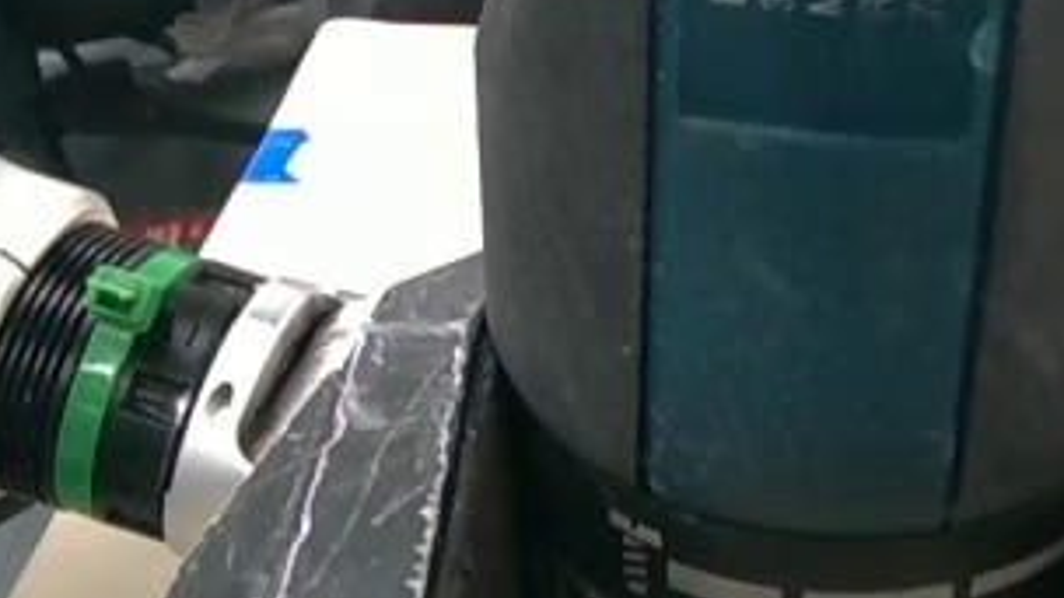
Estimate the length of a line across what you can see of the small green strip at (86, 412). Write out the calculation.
Actual size ≈ 4.8 cm
Opposite edges: (53, 497), (147, 259)
Size in pixels = √((147 - 53)² + (497 - 259)²) = 256 px
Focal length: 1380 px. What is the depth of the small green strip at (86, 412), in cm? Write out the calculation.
Distance from the camera = focal length · actual size / size in pixels = 1380 · 4.8 / 256 = 25.9 cm
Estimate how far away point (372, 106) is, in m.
0.556
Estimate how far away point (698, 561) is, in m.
0.070
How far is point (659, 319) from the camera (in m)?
0.064
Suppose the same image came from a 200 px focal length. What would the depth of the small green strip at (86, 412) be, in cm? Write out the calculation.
Distance from the camera = focal length · actual size / size in pixels = 200 · 4.8 / 256 = 3.8 cm
